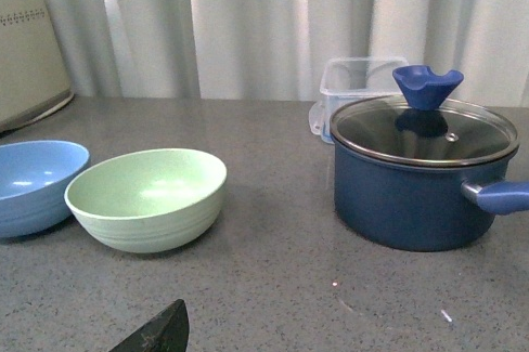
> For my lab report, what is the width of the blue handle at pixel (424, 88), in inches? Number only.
1.9
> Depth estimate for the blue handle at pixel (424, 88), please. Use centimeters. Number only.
36.3
